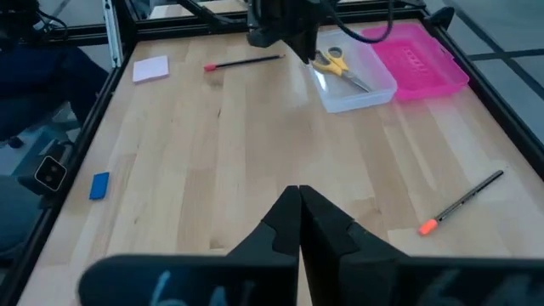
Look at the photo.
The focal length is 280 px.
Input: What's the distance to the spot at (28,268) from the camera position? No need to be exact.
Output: About 36 cm.
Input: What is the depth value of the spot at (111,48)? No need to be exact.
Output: Estimated at 62 cm.
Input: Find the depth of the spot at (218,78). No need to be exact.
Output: It's about 58 cm away.
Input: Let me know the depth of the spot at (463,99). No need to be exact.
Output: 50 cm, roughly.
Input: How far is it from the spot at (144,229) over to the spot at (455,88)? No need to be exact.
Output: 57 cm or so.
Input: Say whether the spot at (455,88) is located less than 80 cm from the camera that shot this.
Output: Yes
